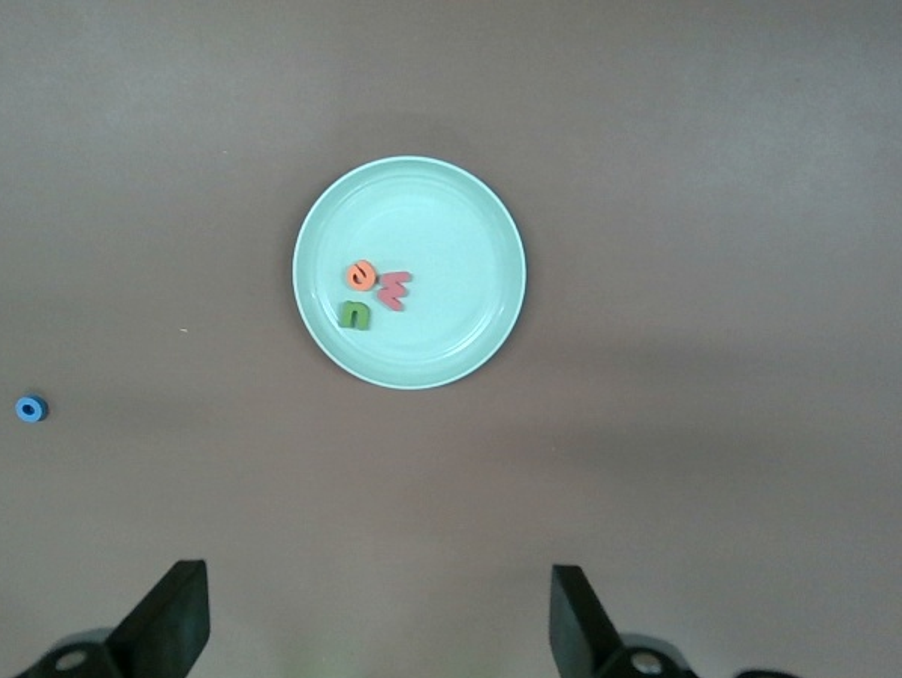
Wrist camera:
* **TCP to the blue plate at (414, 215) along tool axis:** 36 centimetres.
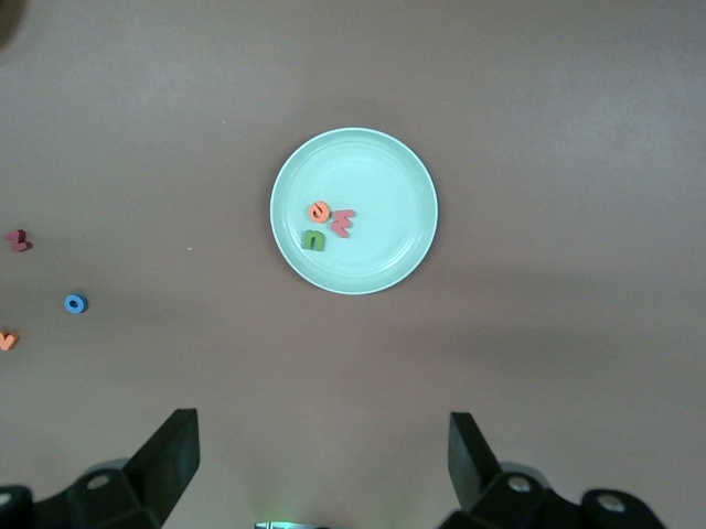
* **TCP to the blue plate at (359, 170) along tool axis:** 37 centimetres.
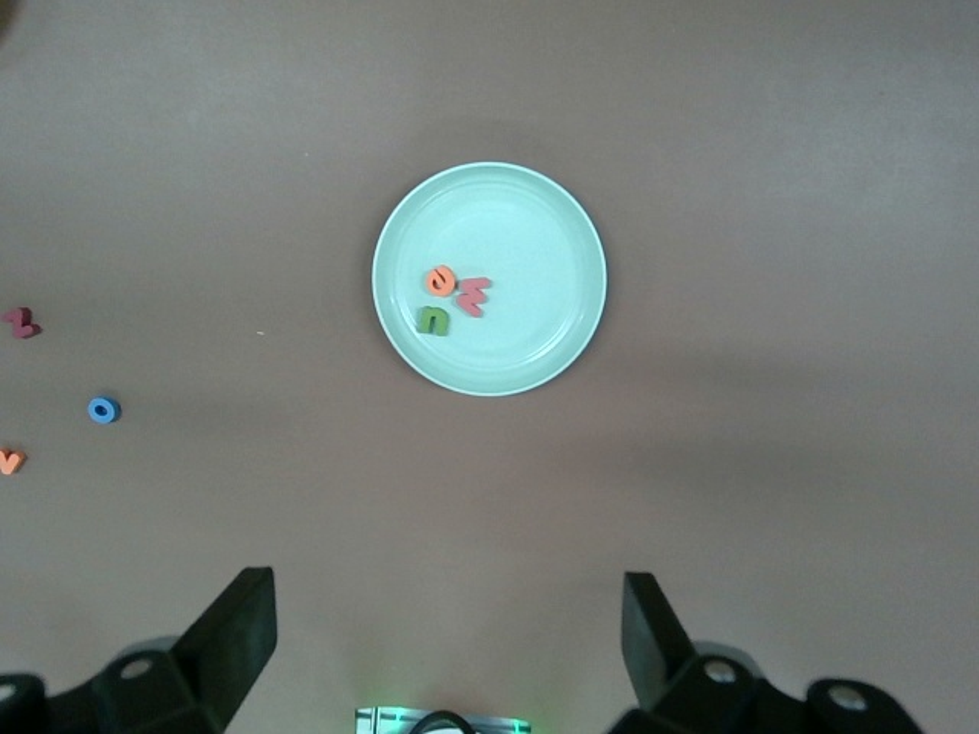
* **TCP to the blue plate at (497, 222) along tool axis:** 36 centimetres.
